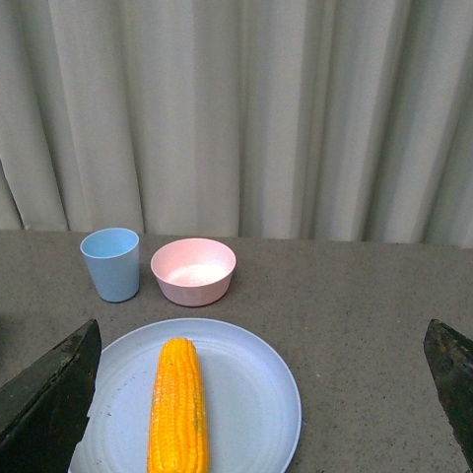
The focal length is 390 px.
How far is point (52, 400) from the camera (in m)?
0.076
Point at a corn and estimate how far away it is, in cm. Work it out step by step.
Position in the image: (178, 436)
Opposite edges: (153, 405), (204, 405)
Span in the image = 204 - 153 = 51 px
True span ≈ 4.6 cm
Depth = focal length * true span / span in the image = 390 * 4.6 / 51 = 35.2 cm
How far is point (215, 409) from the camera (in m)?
0.393
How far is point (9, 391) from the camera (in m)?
0.072
